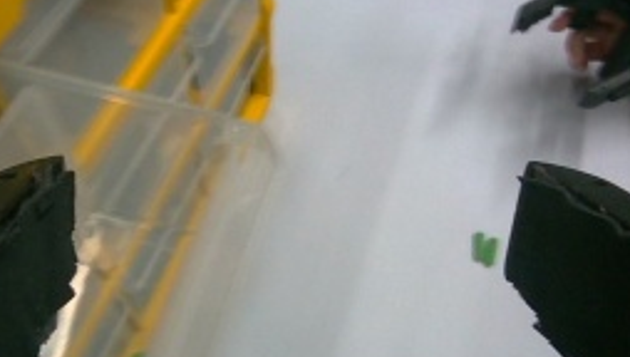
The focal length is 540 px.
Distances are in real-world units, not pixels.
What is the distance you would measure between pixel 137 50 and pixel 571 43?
1.403 feet

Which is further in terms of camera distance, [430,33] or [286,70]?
[430,33]

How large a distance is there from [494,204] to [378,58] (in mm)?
195

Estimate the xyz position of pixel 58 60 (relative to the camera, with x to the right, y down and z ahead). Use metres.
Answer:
(-0.102, -0.047, 0.202)

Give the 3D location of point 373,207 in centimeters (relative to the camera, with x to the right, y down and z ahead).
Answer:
(4.8, 2.5, 48.0)

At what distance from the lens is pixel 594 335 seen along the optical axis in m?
0.084

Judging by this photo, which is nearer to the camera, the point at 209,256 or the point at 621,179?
the point at 209,256

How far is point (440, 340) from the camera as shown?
1.379ft

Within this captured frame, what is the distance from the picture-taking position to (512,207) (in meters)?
0.492

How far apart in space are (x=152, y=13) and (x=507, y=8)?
48.6cm

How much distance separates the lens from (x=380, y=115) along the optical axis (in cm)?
53.7

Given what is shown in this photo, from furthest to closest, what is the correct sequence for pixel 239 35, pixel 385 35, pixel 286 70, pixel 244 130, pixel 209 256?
pixel 385 35 → pixel 286 70 → pixel 239 35 → pixel 244 130 → pixel 209 256

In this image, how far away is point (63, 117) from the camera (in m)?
0.167

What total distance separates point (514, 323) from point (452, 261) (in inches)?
2.48

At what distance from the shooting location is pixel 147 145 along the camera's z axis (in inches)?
6.59

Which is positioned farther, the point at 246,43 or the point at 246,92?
the point at 246,92

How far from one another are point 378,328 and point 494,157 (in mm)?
203

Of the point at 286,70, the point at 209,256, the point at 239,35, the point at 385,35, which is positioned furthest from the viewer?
the point at 385,35

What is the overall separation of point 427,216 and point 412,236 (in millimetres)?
24

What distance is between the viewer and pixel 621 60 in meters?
0.456

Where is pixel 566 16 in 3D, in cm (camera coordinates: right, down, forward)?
(22.0, -14.4, 50.6)

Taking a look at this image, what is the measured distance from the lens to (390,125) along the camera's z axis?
53.2 centimetres

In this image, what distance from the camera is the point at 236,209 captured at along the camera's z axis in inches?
5.38
